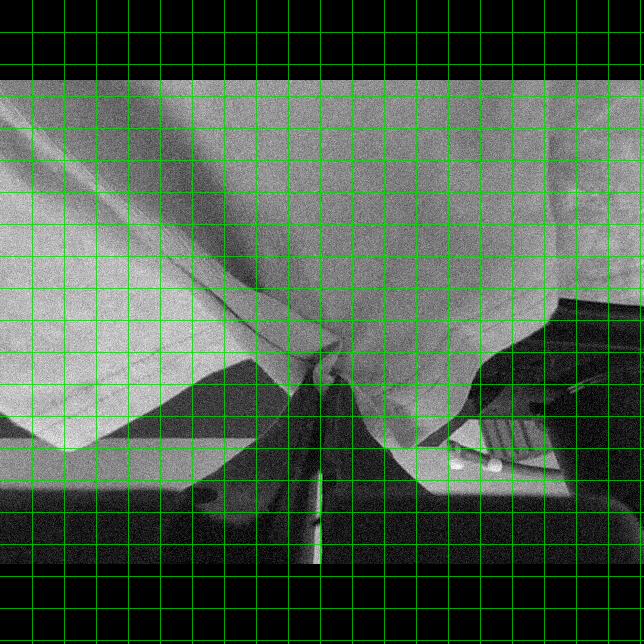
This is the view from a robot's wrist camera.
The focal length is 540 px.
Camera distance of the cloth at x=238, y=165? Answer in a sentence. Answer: The distance from the camera to the cloth at x=238, y=165 is 14.6 cm.
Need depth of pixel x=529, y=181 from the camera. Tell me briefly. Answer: In camera coordinates, pixel x=529, y=181 has a depth of 15.9 cm.
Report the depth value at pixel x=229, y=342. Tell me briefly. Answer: From the lens, pixel x=229, y=342 is about 20.0 cm away.
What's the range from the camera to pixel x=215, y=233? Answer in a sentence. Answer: In this image, the depth of pixel x=215, y=233 is roughly 15.7 cm.
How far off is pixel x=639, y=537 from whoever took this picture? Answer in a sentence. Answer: From where the picture was taken, pixel x=639, y=537 is about 3.1 cm away.
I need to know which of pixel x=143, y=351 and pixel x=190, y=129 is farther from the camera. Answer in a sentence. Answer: In terms of distance to the camera, between pixel x=143, y=351 and pixel x=190, y=129 the larger belongs to pixel x=143, y=351.
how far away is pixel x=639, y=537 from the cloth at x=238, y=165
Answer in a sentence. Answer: A string stretched from the cloth at x=238, y=165 to pixel x=639, y=537 would measure 13.3 cm.
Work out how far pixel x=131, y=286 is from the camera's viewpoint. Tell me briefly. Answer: Pixel x=131, y=286 is at a depth of 17.6 cm.
